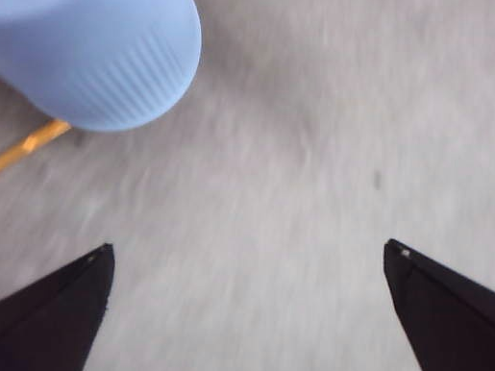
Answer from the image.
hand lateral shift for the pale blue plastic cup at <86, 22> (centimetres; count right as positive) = -3.7
